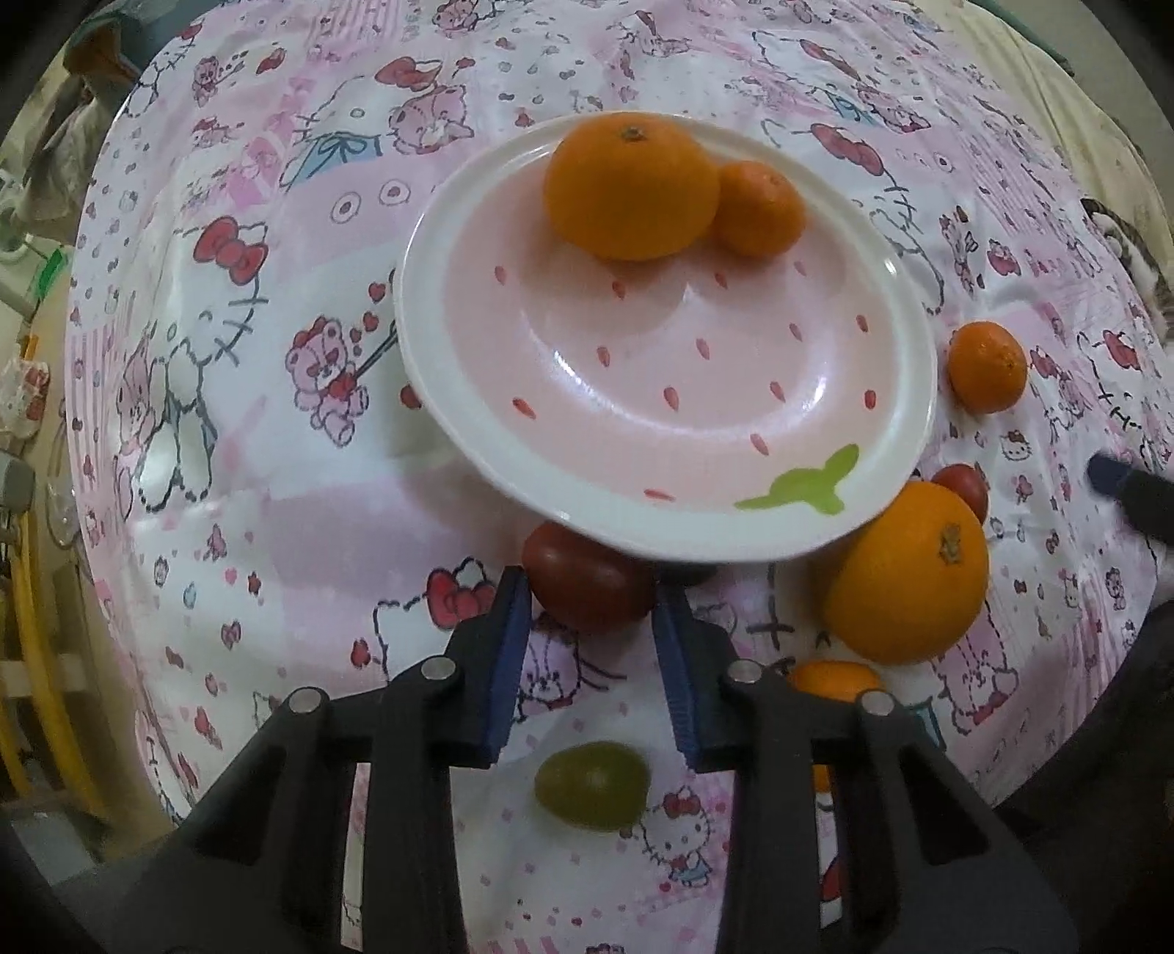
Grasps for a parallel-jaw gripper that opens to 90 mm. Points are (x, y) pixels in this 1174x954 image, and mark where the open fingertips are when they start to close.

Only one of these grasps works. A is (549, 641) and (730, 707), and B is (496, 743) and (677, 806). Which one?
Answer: B

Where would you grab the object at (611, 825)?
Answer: [[503, 801], [677, 746]]

